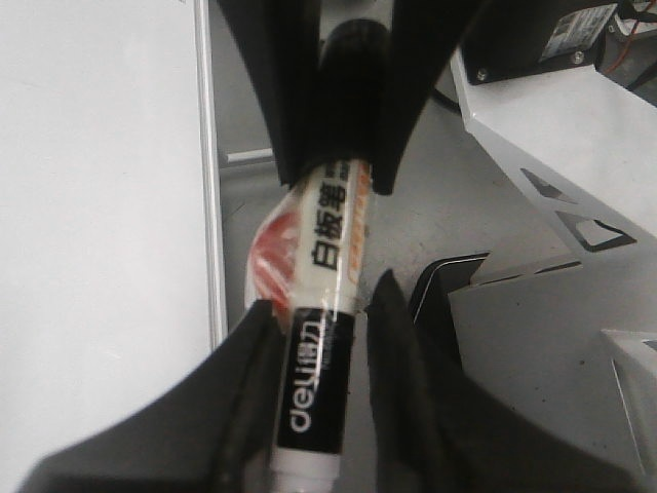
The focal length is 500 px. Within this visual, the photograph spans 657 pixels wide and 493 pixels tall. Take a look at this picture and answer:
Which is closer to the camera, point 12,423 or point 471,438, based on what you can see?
point 471,438

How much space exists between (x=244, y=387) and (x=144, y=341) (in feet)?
1.03

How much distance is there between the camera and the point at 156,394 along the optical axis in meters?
0.36

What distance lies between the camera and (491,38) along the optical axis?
1.219ft

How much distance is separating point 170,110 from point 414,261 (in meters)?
0.78

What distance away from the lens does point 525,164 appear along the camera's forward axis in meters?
0.43

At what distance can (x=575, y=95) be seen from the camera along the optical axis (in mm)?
422

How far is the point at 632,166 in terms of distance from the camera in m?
0.41

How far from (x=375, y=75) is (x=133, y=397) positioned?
31.4 centimetres

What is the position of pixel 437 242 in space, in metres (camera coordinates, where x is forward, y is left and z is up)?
(1.138, -0.245, -0.043)

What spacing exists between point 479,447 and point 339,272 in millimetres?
54

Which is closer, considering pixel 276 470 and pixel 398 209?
pixel 276 470

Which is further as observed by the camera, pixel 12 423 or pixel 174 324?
pixel 174 324

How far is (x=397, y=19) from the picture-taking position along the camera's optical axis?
96 millimetres

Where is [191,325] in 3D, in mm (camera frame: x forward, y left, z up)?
(403, 110, -81)

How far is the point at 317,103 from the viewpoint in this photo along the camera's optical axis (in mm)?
122

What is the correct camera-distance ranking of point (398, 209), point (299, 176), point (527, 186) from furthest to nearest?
point (398, 209), point (527, 186), point (299, 176)

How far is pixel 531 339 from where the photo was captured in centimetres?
64.3

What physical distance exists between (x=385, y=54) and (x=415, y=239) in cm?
104.9

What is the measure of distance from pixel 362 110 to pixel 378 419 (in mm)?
71

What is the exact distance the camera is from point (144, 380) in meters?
0.36

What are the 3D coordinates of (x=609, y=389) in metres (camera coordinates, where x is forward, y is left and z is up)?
(0.513, -0.283, -0.168)

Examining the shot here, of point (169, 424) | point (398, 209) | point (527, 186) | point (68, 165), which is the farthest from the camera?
point (398, 209)
